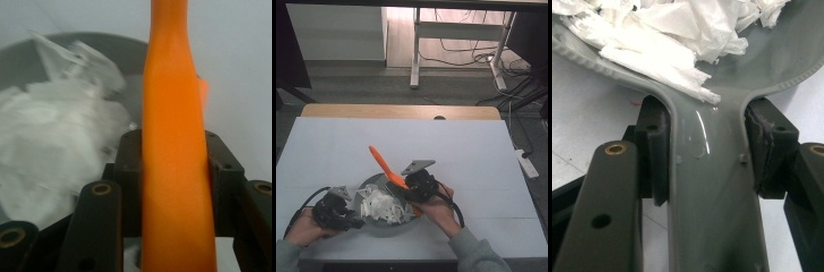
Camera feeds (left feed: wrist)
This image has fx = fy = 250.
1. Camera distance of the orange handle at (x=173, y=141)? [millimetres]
Roughly 86 mm.
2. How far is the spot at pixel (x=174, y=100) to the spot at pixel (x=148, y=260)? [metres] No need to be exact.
Close to 0.06 m.
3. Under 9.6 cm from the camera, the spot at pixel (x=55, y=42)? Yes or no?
No.
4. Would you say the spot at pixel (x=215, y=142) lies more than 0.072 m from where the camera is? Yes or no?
Yes.
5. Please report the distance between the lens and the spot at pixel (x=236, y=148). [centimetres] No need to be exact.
It's roughly 16 cm from the lens.
